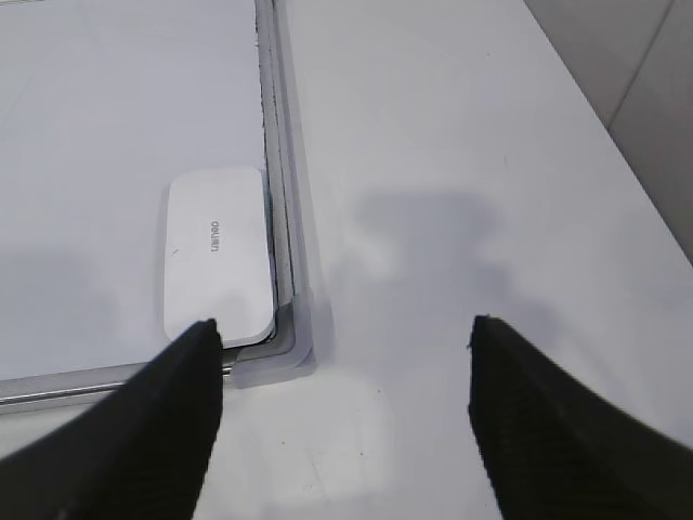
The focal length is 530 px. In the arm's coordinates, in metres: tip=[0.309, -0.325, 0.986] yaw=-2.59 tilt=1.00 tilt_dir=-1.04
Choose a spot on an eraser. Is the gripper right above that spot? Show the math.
Eraser: pixel (218, 255)
Spot straight below the gripper: (328, 485)
Error right in the image ~ -0.067 m
Error up in the image ~ 0.122 m
Image right, in the arm's axes = (cos(yaw), sin(yaw)) = (cos(-2.59), sin(-2.59)) = (-0.852, -0.524)
Image up, in the arm's axes = (-sin(yaw), cos(yaw)) = (0.524, -0.852)
Move = error right * image right + error up * image up = -0.067 * (-0.852, -0.524) + 0.122 * (0.524, -0.852) = (0.121, -0.069) m
Goal = tip + move = (0.309, -0.325) + (0.121, -0.069) = (0.430, -0.394) m
Distance to move = sqrt(0.121**2 + (-0.069)**2) = 0.139 m
Lined up (within 0.02 m)? 0.139 >= 0.02, so no
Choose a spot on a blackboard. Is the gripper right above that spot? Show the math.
Blackboard: pixel (99, 120)
Spot straight below the gripper: (328, 485)
Error right in the image ~ -0.187 m
Error up in the image ~ 0.278 m
Image right, in the arm's axes = (cos(yaw), sin(yaw)) = (cos(-2.59), sin(-2.59)) = (-0.852, -0.524)
Image up, in the arm's axes = (-sin(yaw), cos(yaw)) = (0.524, -0.852)
Move = error right * image right + error up * image up = -0.187 * (-0.852, -0.524) + 0.278 * (0.524, -0.852) = (0.305, -0.139) m
Goal = tip + move = (0.309, -0.325) + (0.305, -0.139) = (0.614, -0.464) m
Distance to move = sqrt(0.305**2 + (-0.139)**2) = 0.335 m
Lined up (within 0.02 m)? 0.335 >= 0.02, so no
